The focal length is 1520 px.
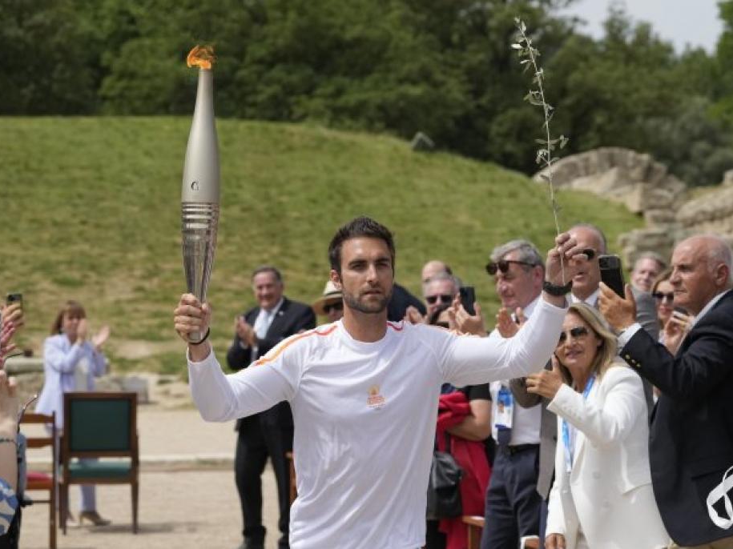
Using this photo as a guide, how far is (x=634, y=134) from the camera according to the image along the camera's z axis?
221ft

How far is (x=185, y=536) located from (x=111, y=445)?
1.12m

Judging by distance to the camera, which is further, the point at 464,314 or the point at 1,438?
the point at 464,314

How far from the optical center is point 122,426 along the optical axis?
44.5 ft

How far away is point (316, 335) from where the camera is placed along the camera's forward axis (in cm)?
539

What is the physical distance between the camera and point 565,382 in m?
7.33

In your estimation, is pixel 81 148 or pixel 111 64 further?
pixel 111 64

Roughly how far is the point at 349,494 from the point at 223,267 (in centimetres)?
2808

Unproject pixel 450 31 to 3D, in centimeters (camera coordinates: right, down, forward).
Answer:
(388, -1121, 6992)

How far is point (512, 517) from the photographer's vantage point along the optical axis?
8123mm

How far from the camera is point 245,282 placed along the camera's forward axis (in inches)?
1270

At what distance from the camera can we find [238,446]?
40.8 feet

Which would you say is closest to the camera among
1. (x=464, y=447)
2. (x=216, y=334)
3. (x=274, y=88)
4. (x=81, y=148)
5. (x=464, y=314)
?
(x=464, y=314)

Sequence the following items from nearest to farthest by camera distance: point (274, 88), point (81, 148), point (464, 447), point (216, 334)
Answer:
1. point (464, 447)
2. point (216, 334)
3. point (81, 148)
4. point (274, 88)

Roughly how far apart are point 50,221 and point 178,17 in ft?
93.6

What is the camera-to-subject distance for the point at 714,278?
694cm

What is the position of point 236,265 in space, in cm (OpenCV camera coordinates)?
(-284, -20, 3327)

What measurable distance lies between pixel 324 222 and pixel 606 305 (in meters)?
29.7

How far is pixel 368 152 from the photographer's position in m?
42.3

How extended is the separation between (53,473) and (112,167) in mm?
26007

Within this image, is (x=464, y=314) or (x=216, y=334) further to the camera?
(x=216, y=334)

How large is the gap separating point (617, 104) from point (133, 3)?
21752 mm

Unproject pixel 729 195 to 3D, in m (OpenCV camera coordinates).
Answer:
(9.14, -1.99, 38.02)
